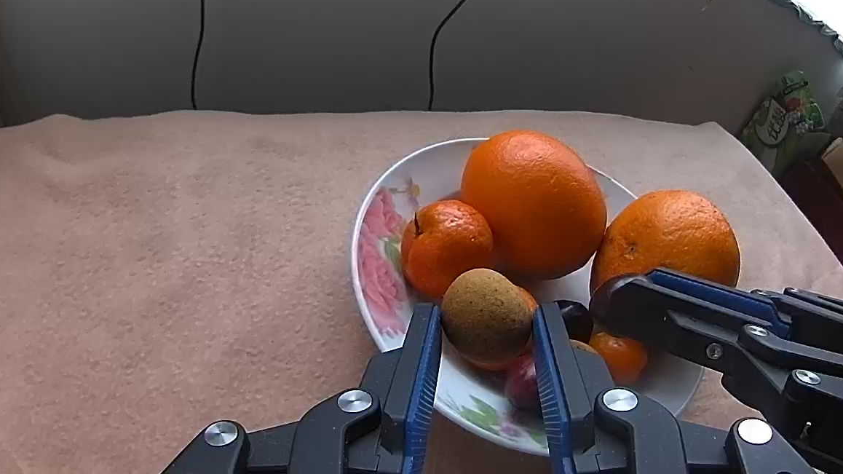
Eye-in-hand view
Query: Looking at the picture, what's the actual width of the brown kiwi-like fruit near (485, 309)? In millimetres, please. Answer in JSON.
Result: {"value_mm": 27}
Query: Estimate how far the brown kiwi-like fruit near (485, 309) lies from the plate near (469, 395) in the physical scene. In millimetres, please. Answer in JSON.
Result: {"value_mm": 59}
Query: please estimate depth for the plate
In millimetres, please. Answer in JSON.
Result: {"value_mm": 154}
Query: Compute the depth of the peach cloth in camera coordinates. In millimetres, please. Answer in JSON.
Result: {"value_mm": 150}
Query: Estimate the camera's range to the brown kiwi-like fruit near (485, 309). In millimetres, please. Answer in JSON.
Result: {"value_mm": 114}
